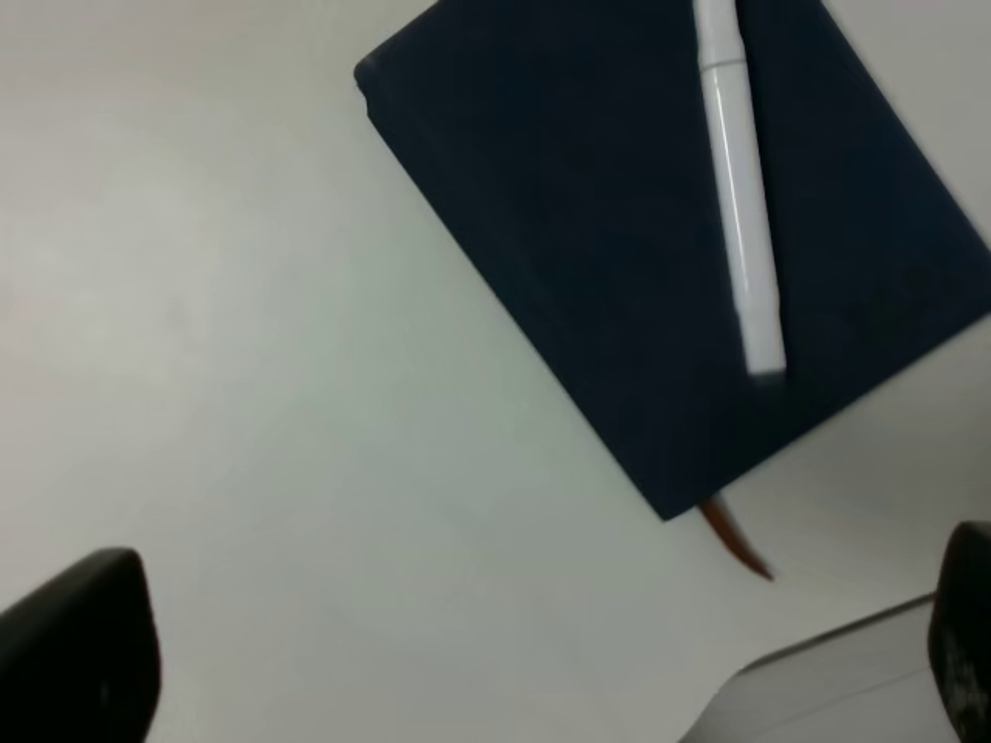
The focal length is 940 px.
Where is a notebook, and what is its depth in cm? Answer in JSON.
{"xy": [545, 119], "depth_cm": 35.9}
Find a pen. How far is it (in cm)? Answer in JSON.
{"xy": [720, 45], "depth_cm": 34.9}
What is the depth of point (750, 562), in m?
0.38
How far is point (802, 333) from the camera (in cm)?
36.4
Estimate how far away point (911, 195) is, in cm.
35.9
